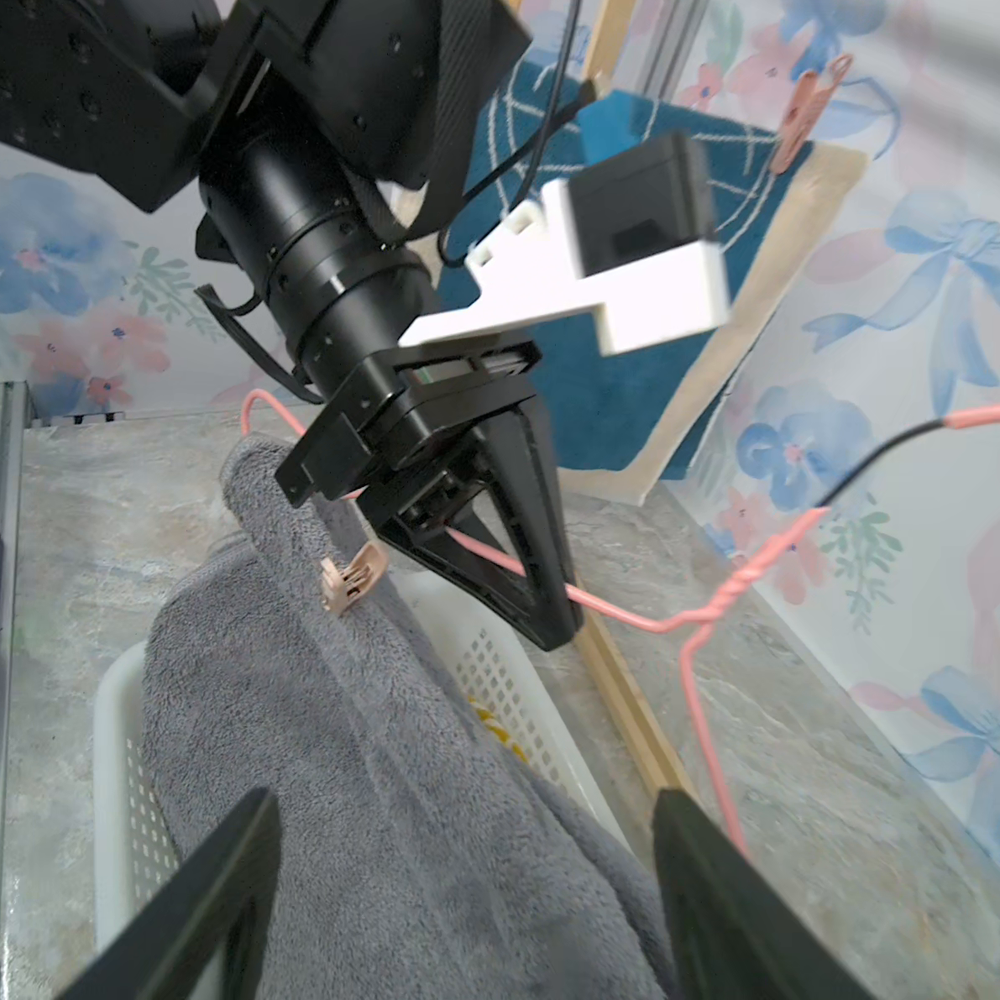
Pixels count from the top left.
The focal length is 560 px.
the grey towel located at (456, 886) left-right offset from the gripper axis (inches; use signs: + is right) ... -0.4
the grey towel vertical alignment error from the tool axis, hand camera (inches; count up as positive) ... -7.1
the grey towel forward offset from the fingertips along the tool axis (inches) ... 3.8
